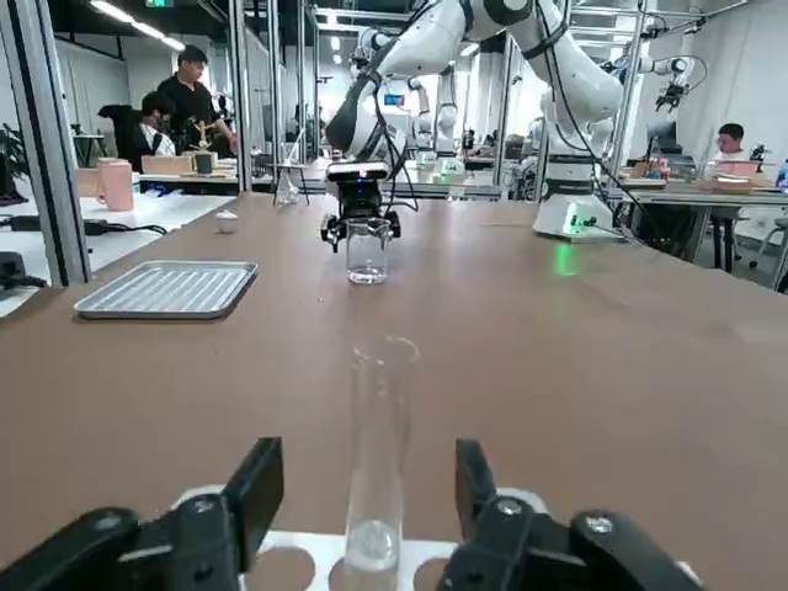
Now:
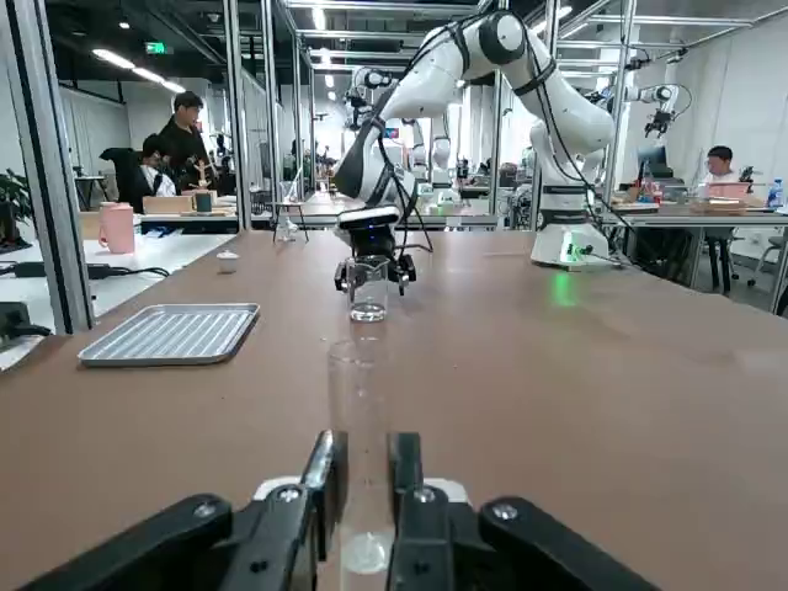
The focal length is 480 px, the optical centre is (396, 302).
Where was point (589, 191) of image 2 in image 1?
[596, 164]
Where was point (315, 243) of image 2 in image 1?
[316, 207]
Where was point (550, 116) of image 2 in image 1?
[558, 81]
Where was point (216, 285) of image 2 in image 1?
[214, 244]
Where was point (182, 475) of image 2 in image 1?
[176, 424]
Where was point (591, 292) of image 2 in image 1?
[593, 263]
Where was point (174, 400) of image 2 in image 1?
[169, 353]
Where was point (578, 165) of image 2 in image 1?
[584, 135]
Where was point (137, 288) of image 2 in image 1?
[134, 245]
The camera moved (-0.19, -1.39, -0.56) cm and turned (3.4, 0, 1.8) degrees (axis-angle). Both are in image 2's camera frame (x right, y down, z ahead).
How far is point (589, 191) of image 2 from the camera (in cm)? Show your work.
Same point in image 1: (596, 164)
Lens distortion: small
Corrected for the turn = (596, 164) rotated by (-3.4, 0, -1.8) degrees = (589, 188)
Disparity in y = 188 - 191 = -3 px, too small to triangulate
Depth ≈ 126.1 cm
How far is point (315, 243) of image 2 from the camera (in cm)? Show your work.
Same point in image 1: (316, 207)
Lens distortion: small
Corrected for the turn = (316, 207) rotated by (-3.4, 0, -1.8) degrees = (314, 239)
Disparity in y = 239 - 243 = -4 px, too small to triangulate
Depth ≈ 161.7 cm
